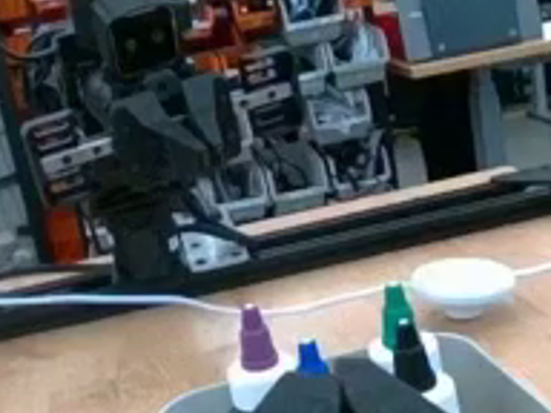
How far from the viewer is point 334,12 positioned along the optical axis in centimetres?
224.1

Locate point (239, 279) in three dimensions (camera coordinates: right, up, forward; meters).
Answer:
(-0.030, -0.060, 0.764)

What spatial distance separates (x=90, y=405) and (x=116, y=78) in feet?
0.689

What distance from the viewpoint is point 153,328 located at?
70.3cm

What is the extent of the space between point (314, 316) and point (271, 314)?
0.036 meters

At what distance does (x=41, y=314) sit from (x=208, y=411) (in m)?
0.387

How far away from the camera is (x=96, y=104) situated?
1.973 ft

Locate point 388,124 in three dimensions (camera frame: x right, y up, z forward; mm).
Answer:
(290, 210, 2434)

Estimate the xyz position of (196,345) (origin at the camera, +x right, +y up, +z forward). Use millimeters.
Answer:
(-57, -99, 657)

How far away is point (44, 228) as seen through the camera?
8.428 feet

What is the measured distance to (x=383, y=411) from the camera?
87 millimetres

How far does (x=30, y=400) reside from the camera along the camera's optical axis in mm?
620

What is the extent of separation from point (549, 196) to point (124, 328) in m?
0.372

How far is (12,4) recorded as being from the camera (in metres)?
2.357

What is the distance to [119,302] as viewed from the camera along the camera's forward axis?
74.7cm

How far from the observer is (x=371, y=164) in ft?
7.813
